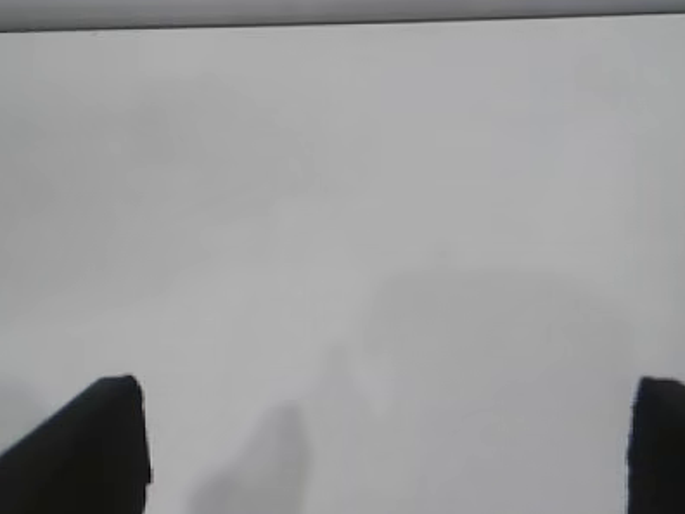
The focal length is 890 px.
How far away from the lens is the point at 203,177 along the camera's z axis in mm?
300

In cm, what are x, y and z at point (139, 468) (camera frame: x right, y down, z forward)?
(-2.7, 2.8, 12.0)

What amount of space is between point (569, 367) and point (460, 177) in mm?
80

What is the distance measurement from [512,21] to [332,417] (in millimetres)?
180

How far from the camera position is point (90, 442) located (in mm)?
103

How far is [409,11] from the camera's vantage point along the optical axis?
1.166 ft

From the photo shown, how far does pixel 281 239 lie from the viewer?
0.301 m

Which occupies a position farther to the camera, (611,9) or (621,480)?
(611,9)

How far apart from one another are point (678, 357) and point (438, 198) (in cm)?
11.0

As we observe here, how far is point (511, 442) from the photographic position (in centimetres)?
30.2

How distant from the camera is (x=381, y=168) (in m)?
0.321

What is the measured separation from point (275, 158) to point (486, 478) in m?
0.130

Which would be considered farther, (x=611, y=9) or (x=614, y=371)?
(x=611, y=9)

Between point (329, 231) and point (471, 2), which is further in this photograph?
point (471, 2)

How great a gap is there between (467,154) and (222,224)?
0.323 ft

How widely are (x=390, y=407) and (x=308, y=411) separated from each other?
1.08 inches

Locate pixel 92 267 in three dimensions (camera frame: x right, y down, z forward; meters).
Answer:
(-0.077, 0.003, 0.280)

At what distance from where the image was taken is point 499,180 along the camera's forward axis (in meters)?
0.335

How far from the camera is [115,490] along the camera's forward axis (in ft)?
0.365

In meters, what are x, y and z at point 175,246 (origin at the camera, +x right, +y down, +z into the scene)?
(-0.053, -0.003, 0.290)

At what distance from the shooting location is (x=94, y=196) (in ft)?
0.943
